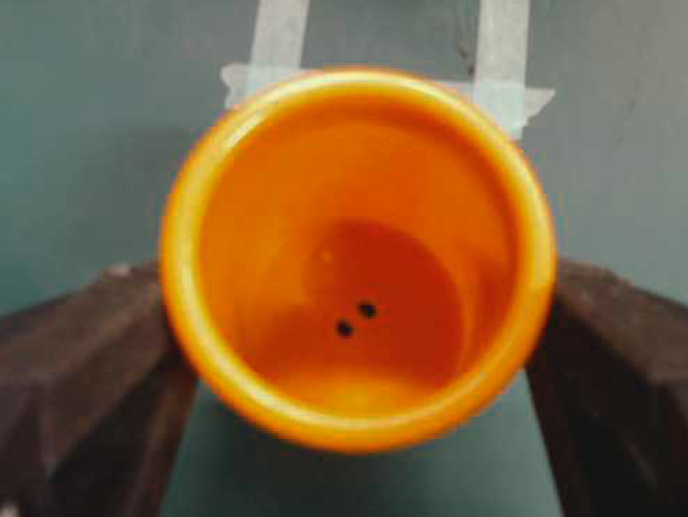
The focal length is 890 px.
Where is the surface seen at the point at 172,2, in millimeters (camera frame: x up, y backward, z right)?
(58, -199, -39)

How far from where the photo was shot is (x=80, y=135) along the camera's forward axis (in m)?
0.190

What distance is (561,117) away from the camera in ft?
0.641

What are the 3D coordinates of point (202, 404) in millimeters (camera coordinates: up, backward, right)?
(-29, -175, -28)

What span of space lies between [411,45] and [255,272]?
0.231 ft

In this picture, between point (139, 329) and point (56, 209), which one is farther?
point (56, 209)

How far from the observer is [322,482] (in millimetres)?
167

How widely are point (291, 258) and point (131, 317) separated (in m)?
0.057

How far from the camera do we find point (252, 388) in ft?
0.390

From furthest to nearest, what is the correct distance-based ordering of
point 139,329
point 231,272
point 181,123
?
point 181,123, point 231,272, point 139,329

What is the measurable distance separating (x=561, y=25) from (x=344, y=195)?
0.081 meters

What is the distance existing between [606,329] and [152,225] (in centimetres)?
10.5

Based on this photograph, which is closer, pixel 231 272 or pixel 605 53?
pixel 231 272

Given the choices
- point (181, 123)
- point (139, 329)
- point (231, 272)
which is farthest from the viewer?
point (181, 123)

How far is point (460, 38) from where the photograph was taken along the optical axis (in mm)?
198

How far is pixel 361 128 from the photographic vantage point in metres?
0.143

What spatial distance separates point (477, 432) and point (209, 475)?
2.02 inches

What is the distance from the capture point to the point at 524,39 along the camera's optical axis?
20.0 cm

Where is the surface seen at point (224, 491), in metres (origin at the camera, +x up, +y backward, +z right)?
(-0.044, -0.168, -0.022)

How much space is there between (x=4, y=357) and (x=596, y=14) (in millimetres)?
163

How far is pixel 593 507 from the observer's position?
120 millimetres

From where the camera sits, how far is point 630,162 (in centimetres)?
19.2
